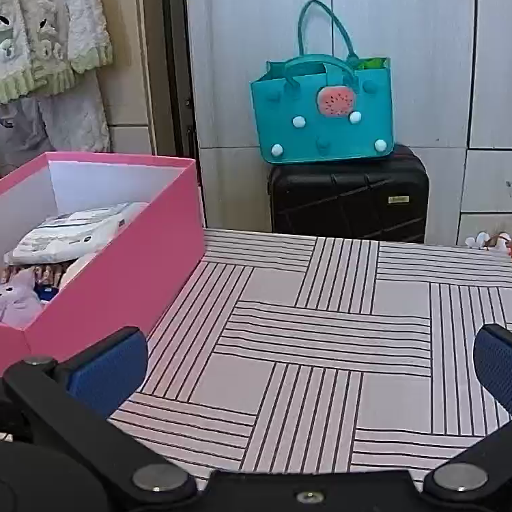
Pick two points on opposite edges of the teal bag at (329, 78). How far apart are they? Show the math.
True size ≈ 29.5 cm
Edge pixels: (250, 84), (390, 75)
Size in the image = √((390 − 250)² + (84 − 75)²) = 140 px
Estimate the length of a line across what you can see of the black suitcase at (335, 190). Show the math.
True size ≈ 35.1 cm
Edge pixels: (268, 188), (428, 194)
Size in the image = √((428 − 268)² + (194 − 188)²) = 160 px
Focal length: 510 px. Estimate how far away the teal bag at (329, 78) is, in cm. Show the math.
Distance = focal length × true size ÷ size in the image = 510 × 29.5 ÷ 140 = 107.5 cm
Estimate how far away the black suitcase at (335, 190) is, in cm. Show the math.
Distance = focal length × true size ÷ size in the image = 510 × 35.1 ÷ 160 = 111.9 cm
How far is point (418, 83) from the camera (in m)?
1.212
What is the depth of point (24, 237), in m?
0.479
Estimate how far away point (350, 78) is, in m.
1.036
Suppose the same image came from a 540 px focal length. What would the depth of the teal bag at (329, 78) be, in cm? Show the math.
Distance = focal length × true size ÷ size in the image = 540 × 29.5 ÷ 140 = 113.8 cm
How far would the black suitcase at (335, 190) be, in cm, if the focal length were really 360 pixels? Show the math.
Distance = focal length × true size ÷ size in the image = 360 × 35.1 ÷ 160 = 79.0 cm
